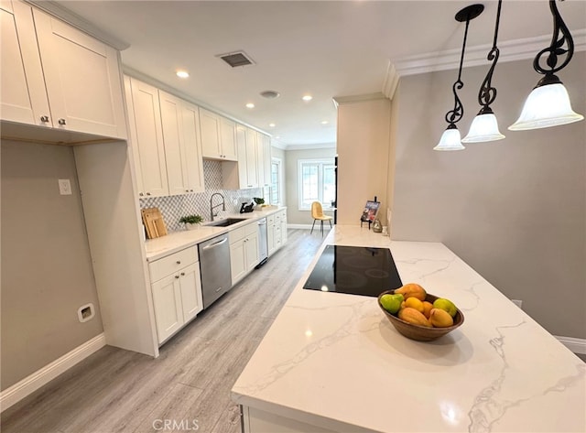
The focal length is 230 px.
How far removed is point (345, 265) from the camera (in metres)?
1.63

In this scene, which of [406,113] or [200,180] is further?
[200,180]

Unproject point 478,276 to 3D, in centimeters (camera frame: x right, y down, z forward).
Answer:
(110, 35, 138)

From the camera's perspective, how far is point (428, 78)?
1978 mm

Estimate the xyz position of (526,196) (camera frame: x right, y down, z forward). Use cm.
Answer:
(189, -16, 190)

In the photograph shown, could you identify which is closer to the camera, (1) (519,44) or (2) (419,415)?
(2) (419,415)

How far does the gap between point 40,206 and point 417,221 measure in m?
3.07

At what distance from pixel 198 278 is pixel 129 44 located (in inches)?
82.0

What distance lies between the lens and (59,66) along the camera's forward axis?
4.55 ft

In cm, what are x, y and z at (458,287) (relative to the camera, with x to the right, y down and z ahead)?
(89, 39, 126)

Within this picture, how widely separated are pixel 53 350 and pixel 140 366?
66 centimetres

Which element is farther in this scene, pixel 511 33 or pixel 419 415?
pixel 511 33

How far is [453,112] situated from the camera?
5.21 feet

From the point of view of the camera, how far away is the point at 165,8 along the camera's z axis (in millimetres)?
1356

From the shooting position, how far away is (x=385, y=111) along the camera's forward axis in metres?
2.69

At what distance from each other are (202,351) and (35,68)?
7.49 ft

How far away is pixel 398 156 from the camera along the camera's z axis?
2135mm

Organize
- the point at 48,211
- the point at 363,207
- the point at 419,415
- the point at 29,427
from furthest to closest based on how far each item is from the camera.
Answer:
the point at 363,207
the point at 48,211
the point at 29,427
the point at 419,415

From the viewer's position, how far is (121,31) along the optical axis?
1556 mm

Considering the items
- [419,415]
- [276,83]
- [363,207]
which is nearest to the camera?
[419,415]

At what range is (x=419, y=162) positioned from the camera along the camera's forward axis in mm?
2084

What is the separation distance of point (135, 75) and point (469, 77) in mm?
2850

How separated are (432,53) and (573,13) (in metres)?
0.75
